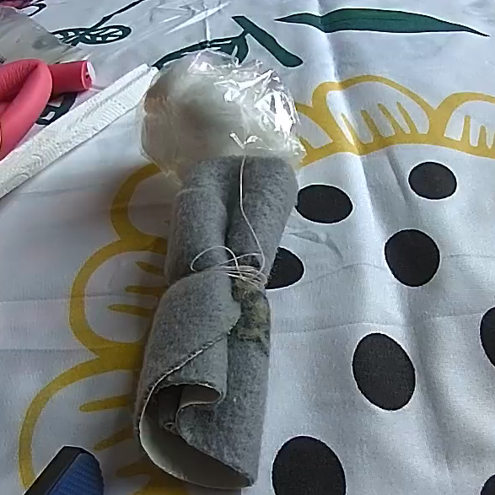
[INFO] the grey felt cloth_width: 26 millimetres
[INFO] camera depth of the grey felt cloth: 102 millimetres
